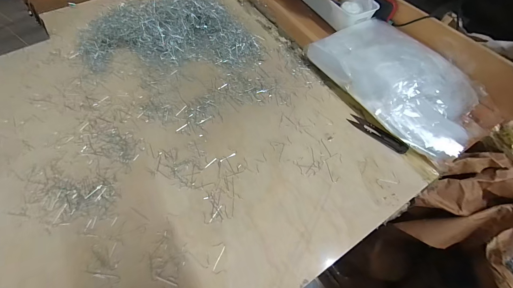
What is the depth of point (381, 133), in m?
0.43
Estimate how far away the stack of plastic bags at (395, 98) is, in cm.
48.2
